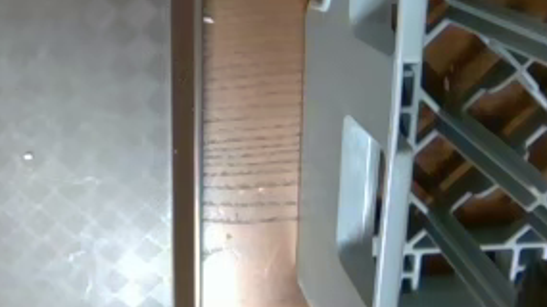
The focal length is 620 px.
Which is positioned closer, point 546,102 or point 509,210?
point 546,102

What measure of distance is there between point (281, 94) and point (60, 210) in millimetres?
124

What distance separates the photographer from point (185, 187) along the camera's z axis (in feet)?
1.025

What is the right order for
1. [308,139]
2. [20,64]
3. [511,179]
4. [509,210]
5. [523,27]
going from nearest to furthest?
[523,27], [511,179], [20,64], [308,139], [509,210]

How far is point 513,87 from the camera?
31.1 cm

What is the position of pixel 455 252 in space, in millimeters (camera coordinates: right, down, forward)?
(81, 43, 298)

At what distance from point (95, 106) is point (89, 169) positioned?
0.033m

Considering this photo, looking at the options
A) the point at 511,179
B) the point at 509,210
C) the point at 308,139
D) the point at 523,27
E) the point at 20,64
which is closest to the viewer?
the point at 523,27

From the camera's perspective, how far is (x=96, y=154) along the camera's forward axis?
0.979 feet

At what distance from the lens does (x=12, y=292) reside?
0.321m

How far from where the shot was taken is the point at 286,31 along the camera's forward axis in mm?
293

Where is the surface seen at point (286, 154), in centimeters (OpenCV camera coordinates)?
(0.6, 0.0, 31.9)

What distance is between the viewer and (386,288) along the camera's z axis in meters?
0.233

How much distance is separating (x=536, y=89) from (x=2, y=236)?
26.9cm

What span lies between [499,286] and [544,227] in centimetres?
6.8

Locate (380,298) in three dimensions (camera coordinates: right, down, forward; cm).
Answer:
(3.7, 5.1, 23.4)

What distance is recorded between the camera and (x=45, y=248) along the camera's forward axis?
1.031ft

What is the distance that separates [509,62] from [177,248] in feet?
0.602

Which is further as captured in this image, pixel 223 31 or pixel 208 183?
pixel 208 183

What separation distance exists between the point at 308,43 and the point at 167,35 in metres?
0.065

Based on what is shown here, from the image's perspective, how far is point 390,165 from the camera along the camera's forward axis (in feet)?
0.690

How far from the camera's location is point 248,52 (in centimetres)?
29.4

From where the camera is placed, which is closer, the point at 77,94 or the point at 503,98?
the point at 77,94
